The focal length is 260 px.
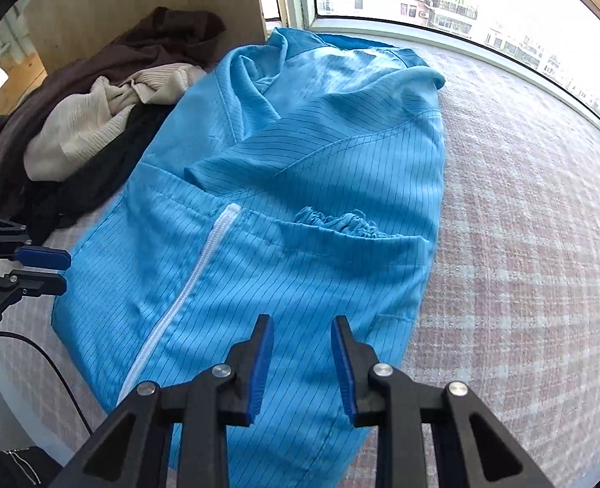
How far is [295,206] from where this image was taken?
149 millimetres

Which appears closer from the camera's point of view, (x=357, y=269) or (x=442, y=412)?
(x=442, y=412)

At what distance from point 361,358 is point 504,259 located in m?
0.129

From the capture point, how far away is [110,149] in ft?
0.599

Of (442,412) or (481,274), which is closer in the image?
(442,412)

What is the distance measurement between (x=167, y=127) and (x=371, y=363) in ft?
0.729

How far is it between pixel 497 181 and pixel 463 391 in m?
0.174

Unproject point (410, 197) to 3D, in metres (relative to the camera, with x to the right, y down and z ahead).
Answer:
(0.065, -0.028, 0.140)

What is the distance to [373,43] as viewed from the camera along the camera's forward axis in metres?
0.246

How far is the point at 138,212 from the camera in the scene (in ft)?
0.520

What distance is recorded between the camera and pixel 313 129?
0.156 metres

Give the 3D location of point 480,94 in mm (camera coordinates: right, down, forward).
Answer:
(215, -183, 211)

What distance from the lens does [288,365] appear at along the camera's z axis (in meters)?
0.110

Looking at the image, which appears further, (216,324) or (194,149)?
(194,149)

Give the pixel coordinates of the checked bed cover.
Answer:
(528, 249)

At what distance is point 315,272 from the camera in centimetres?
13.0

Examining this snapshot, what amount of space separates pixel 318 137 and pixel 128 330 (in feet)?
0.559

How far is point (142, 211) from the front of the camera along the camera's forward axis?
0.157 meters
